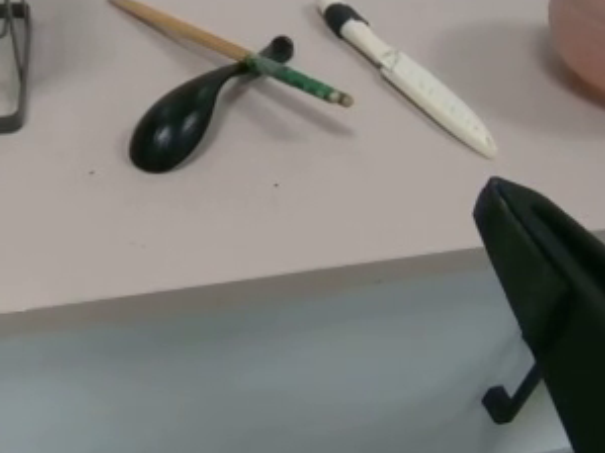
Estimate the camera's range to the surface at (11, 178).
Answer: 33.7 cm
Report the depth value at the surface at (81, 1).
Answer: 50.9 cm
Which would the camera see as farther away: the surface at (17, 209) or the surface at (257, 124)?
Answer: the surface at (257, 124)
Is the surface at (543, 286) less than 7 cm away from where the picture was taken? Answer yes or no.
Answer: no
